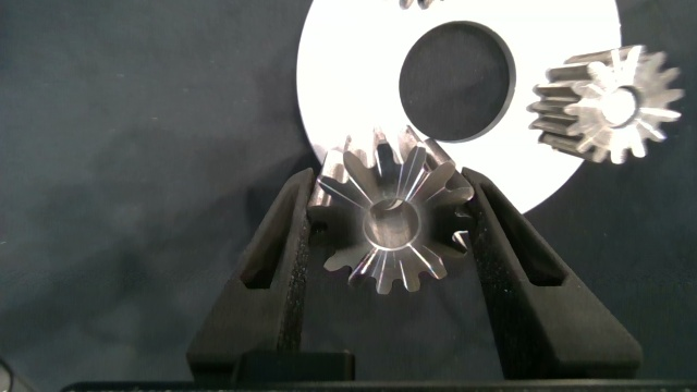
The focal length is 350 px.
**Out of the slant-toothed gear seen at 389,222 and the surface at 127,164, which is closer in?**
The slant-toothed gear seen at 389,222

**Out of the straight-toothed gear seen at 608,106 and the surface at 454,203, which is closer in?**
The surface at 454,203

**Out of the surface at 1,172 and the surface at 626,73, which is closer in?**
The surface at 626,73

**Out of the surface at 318,236 and the surface at 430,337, which is closer in?**
The surface at 318,236

**How far back from the lens is the surface at 139,150?**
Around 16.5 cm

**Estimate the true distance between the straight-toothed gear seen at 608,106 and the slant-toothed gear seen at 389,222.**
Around 9.1 cm

**From the surface at 318,236, how far is the surface at 430,337?**
Around 11.8 cm

**Length of the straight line joining the surface at 1,172 and the surface at 127,164?**
Around 6.1 cm

